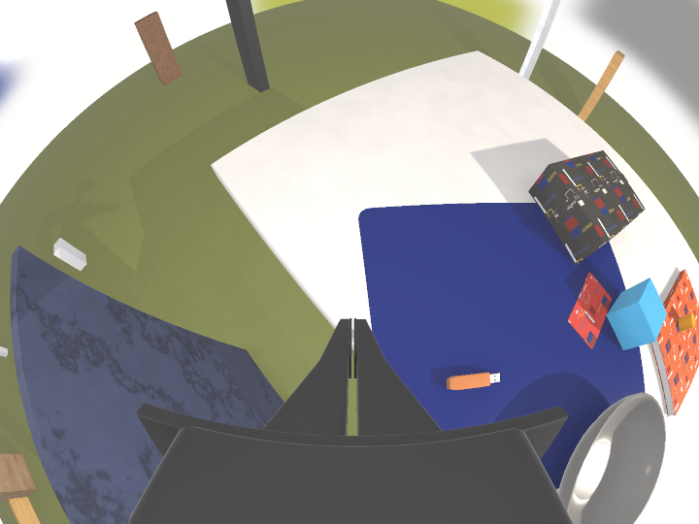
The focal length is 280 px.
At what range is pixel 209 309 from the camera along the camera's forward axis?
1054mm

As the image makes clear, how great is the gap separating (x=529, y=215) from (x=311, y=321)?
0.881 m

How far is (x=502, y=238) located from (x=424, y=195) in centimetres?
10.2

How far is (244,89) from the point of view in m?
1.719

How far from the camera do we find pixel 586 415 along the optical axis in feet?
0.629

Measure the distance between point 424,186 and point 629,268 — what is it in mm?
348

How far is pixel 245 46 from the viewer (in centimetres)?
134.8

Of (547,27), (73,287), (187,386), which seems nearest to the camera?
(73,287)

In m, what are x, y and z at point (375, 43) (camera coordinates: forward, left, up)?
(2.046, -0.244, 2.079)

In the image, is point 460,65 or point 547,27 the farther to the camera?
point 547,27

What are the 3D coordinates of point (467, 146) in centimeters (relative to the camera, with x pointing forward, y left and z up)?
(33.9, -16.4, 16.2)

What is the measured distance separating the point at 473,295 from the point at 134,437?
0.411m

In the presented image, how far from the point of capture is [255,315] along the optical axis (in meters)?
1.046

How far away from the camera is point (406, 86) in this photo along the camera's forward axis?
39.9cm

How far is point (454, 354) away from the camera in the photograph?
23.1cm

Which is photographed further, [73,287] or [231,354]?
[231,354]

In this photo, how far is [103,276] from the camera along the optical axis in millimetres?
1113
